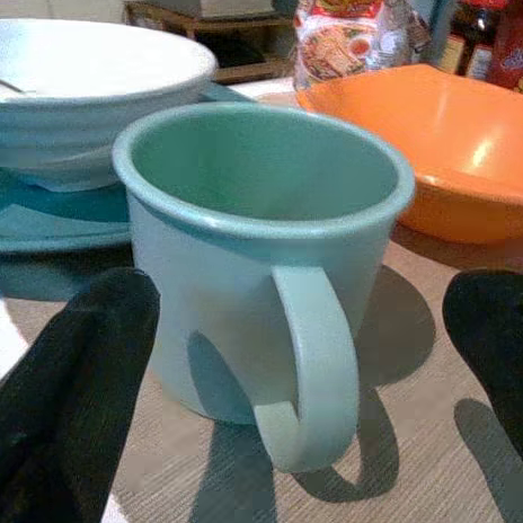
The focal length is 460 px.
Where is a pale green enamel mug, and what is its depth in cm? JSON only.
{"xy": [260, 257], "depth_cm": 10.1}
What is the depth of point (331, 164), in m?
0.155
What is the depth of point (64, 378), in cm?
6.2
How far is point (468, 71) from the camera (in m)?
0.395
